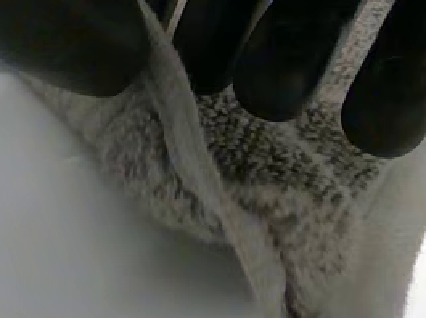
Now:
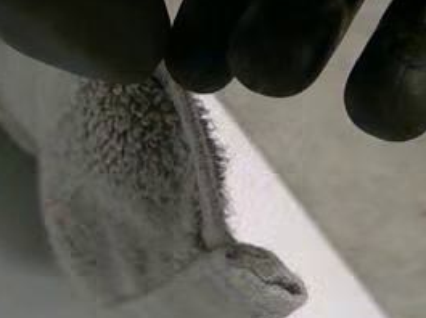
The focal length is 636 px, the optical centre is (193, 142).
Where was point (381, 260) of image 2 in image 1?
out of view
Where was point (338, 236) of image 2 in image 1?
out of view
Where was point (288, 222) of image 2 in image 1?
out of view
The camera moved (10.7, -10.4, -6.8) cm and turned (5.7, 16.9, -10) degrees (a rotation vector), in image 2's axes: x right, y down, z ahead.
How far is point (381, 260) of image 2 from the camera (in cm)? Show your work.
Same point in image 1: out of view, so can't triangulate
Depth by eye ≈ 69.9 cm
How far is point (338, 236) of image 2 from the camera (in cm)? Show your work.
Same point in image 1: out of view, so can't triangulate
Depth by eye ≈ 71.6 cm
